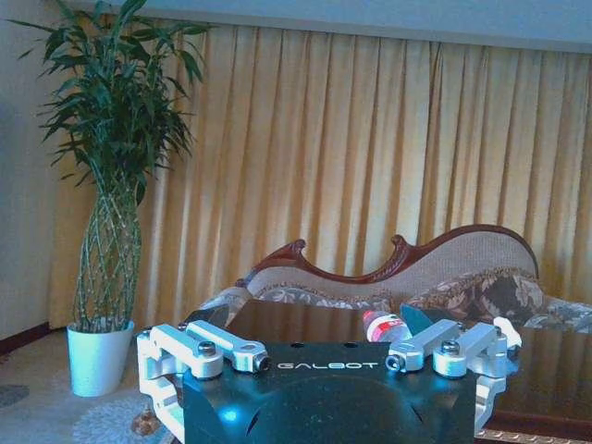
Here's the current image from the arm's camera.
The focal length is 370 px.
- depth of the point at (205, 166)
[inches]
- The camera is 103.4 inches from the point at (205, 166).
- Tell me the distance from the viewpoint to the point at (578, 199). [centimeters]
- I'd say 258.6 centimeters.
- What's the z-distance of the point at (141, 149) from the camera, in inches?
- Close to 75.8 inches.
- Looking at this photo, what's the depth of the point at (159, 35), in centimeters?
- 199.0 centimeters from the camera.
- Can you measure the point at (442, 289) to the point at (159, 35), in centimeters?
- Estimated: 203.3 centimeters.
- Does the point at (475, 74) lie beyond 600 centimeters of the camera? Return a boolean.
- false
